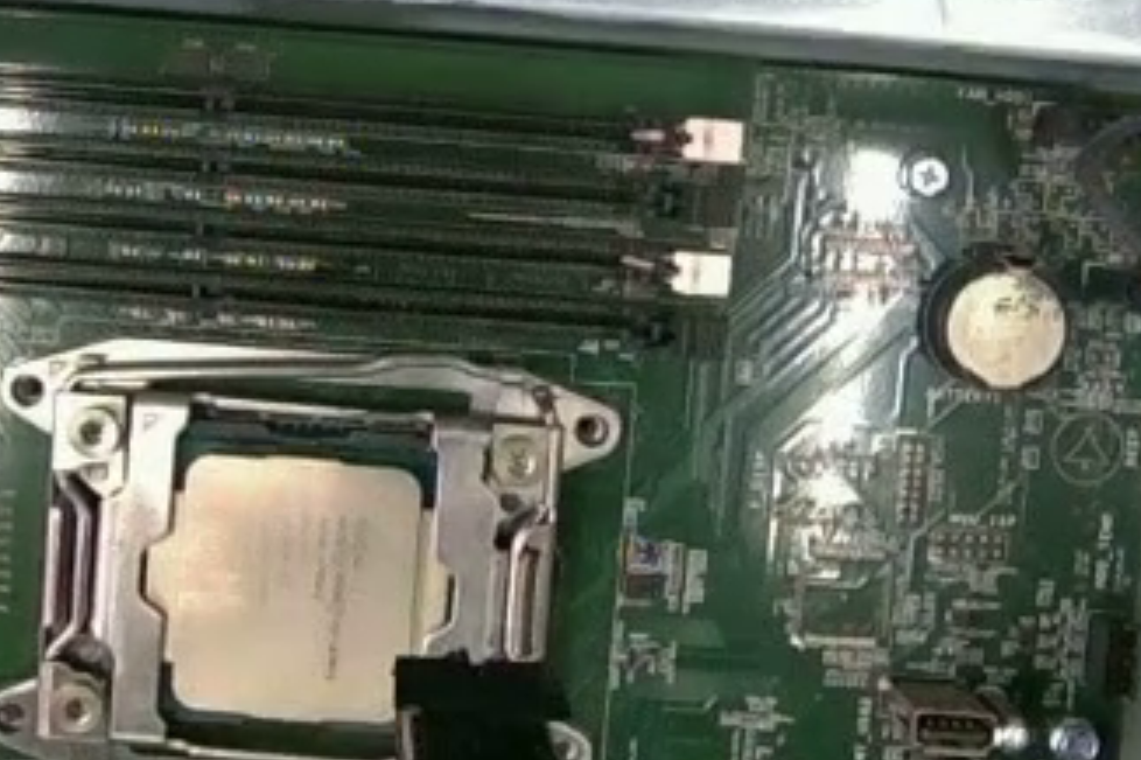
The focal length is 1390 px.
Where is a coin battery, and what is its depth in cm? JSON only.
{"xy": [992, 323], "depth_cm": 23.2}
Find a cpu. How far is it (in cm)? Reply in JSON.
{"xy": [295, 572], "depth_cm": 22.9}
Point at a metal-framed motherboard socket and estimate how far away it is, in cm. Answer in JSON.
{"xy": [85, 541], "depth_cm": 23.2}
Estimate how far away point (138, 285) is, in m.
0.23
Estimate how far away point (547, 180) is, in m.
0.23
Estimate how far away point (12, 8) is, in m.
0.23
